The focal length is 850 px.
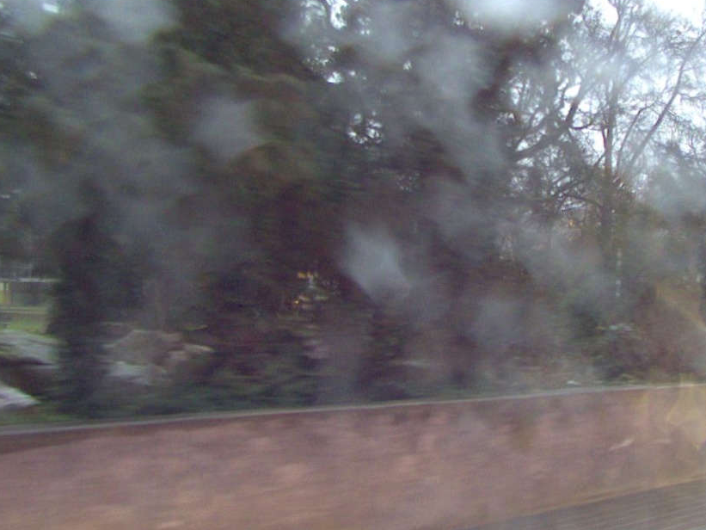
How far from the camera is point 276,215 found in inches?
255

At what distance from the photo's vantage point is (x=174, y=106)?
6004mm

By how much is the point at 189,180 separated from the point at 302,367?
1536 millimetres

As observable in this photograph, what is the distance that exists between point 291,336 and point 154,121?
1.76 metres

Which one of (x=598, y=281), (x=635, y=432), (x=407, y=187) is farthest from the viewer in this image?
(x=598, y=281)

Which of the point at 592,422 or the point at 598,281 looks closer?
the point at 592,422

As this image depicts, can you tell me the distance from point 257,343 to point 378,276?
1.11 m

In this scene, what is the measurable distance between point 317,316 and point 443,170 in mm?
2243

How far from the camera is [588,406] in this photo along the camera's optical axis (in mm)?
6205

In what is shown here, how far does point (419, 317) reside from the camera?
22.8 feet

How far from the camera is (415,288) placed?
6.87 m

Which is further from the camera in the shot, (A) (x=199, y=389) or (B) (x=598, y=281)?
(B) (x=598, y=281)

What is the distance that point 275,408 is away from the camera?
612 centimetres

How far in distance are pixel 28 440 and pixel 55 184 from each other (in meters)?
1.82

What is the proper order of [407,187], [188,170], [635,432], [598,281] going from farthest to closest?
[598,281]
[407,187]
[635,432]
[188,170]

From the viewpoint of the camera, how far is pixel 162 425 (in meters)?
5.94

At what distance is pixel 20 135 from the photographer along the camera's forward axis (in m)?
5.87

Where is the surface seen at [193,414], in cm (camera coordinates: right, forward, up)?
(-111, 607, -101)

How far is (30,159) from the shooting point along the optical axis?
18.8 feet

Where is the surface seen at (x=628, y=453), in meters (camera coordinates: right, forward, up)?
(2.15, 6.46, -1.42)

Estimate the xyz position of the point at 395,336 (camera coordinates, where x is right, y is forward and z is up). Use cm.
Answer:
(35, 681, -55)

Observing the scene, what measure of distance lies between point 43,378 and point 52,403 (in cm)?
27

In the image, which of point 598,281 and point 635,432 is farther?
point 598,281
